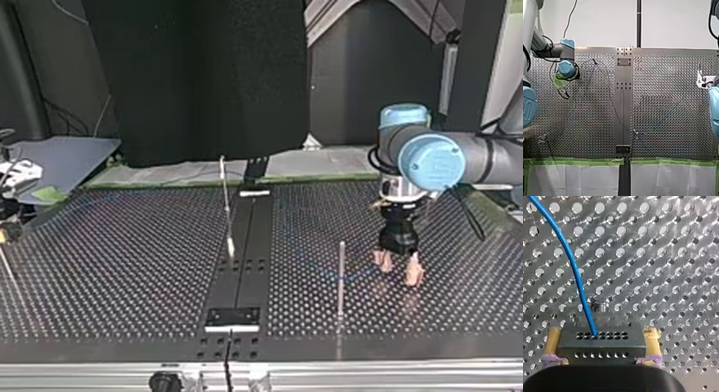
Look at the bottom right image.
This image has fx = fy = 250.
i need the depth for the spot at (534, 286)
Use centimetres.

Approximately 25.4 cm.

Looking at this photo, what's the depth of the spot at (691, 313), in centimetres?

Approximately 28.5 cm.

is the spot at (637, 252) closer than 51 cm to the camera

Yes.

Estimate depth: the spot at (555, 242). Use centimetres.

Approximately 23.8 cm.

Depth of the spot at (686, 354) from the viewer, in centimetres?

Approximately 30.8 cm.

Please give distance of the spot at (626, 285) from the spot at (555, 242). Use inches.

Approximately 3.4 in.

